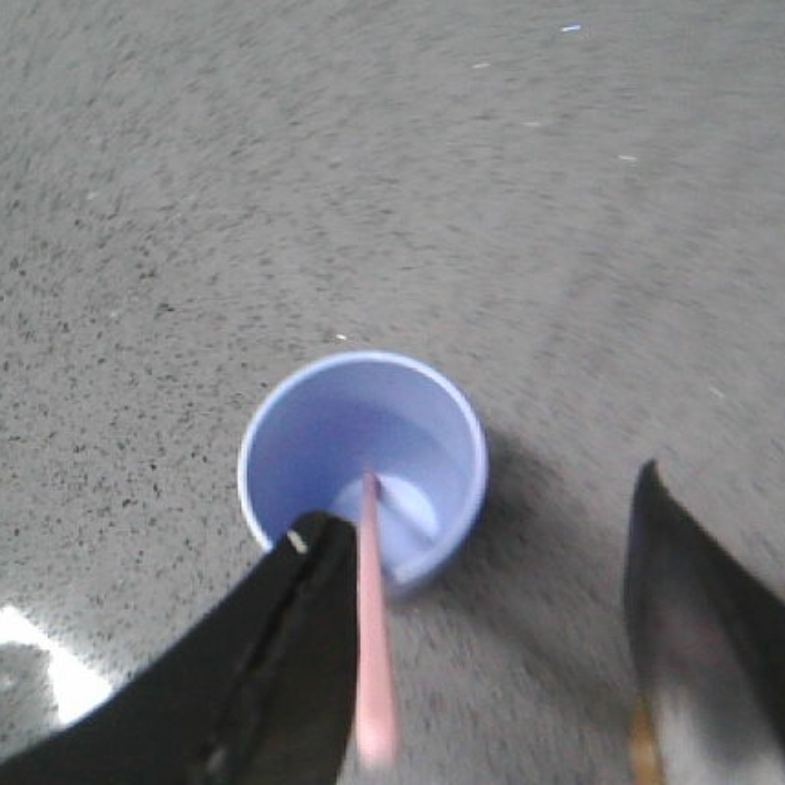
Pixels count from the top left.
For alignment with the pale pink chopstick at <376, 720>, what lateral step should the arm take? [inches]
left by 0.8 in
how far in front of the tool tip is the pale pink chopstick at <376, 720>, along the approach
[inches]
1.5 in
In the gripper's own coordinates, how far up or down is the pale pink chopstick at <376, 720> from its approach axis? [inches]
down by 2.4 in
